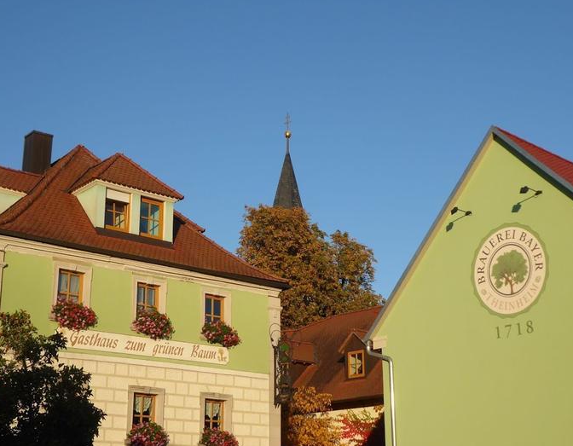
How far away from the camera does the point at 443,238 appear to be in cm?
2437

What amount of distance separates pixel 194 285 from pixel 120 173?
168 inches

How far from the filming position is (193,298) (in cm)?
2859

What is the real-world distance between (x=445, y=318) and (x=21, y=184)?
14378 mm

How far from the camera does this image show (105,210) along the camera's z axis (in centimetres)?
2809

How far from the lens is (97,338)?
2603 centimetres

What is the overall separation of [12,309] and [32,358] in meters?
6.48

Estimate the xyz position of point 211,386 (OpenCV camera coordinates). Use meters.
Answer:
(-2.33, 5.12, 28.16)

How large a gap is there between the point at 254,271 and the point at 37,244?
7.90 meters

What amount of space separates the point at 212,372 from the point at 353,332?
9879mm

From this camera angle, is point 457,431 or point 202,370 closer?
point 457,431

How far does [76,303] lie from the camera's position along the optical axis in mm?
25870

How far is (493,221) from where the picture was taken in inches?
903

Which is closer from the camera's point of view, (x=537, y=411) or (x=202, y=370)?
(x=537, y=411)

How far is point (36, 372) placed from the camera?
18.0 metres

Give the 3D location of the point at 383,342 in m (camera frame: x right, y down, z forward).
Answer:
(2.72, 3.35, 25.31)

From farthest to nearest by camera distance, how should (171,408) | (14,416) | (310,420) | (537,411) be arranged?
(310,420) > (171,408) > (537,411) > (14,416)

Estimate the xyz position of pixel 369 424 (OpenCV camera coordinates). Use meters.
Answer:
(3.14, 7.61, 34.09)

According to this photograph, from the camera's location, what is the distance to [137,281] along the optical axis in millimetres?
27524

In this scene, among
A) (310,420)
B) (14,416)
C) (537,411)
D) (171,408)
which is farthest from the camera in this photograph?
(310,420)

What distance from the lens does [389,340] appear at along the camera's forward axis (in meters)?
25.2

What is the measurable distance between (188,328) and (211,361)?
4.16 feet

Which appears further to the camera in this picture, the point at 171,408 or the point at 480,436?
the point at 171,408
